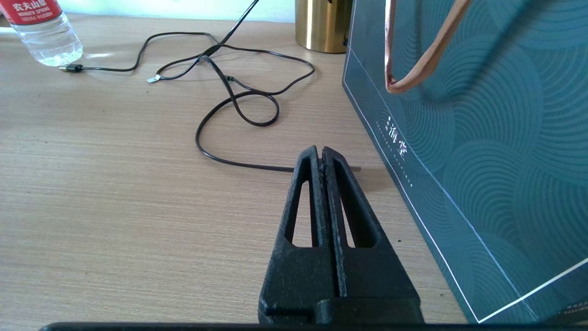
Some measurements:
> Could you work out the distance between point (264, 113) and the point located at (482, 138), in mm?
about 251 mm
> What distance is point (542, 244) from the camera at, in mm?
about 147 mm
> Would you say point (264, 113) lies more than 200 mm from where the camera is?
yes
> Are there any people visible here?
No, nobody is visible.
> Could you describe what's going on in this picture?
A black two-fingered gripper reaches out over a light wood-look surface, with its fingers close together. A thin black cable lies in loose loops ahead of it, near a clear plastic bottle with a red label and a shiny gold-coloured object. On the right stands a dark teal item with a pattern of curved lines and a brownish strap or cord hanging in front of it.
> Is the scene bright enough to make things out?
Yes, it's well lit.
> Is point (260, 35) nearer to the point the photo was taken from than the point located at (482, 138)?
no
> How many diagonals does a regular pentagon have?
A regular pentagon has five diagonals.
